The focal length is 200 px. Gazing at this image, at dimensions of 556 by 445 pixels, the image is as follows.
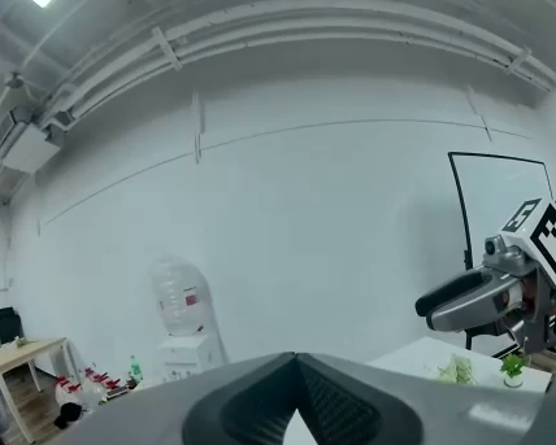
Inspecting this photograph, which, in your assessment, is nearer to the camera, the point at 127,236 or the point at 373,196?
the point at 373,196

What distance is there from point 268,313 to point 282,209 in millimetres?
687

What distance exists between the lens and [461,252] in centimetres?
106.7

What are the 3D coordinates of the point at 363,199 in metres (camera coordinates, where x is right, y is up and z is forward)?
(0.551, 0.164, 1.221)

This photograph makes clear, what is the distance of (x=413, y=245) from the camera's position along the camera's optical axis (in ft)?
3.698

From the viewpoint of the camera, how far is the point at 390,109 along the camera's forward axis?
1304mm

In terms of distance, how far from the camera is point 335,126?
1.329 m

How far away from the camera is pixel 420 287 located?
1.075 meters

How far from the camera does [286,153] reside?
1.339m

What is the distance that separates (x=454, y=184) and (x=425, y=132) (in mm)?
450

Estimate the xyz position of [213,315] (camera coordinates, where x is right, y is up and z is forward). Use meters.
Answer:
(-0.454, -0.632, 1.222)

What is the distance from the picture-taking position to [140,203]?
1451 mm

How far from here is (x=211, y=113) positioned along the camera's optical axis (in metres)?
1.494

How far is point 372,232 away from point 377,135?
2.340 ft

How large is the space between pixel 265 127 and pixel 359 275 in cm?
121.7

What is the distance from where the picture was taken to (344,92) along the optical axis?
4.506ft

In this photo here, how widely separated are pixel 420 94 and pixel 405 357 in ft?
6.322

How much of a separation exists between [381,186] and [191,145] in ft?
4.640

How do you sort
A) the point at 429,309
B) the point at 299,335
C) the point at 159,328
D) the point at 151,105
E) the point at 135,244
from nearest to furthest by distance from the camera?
the point at 429,309, the point at 299,335, the point at 159,328, the point at 135,244, the point at 151,105

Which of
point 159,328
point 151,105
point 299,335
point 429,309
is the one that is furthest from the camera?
point 151,105

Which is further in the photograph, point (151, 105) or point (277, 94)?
point (151, 105)

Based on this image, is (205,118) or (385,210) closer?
(385,210)

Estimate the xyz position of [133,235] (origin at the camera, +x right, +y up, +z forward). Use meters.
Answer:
(-1.180, -0.070, 1.418)
